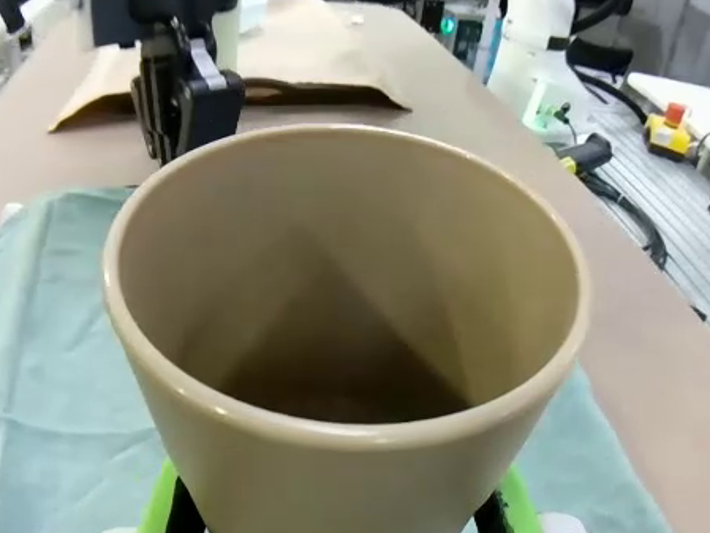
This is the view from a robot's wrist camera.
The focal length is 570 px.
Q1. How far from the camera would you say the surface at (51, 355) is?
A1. About 27.5 cm.

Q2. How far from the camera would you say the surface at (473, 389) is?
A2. About 13.1 cm.

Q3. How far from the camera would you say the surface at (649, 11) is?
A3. About 323.3 cm.

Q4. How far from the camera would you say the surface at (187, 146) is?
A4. About 27.3 cm.

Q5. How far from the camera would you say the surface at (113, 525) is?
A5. About 21.0 cm.

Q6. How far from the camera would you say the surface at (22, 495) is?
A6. About 21.1 cm.

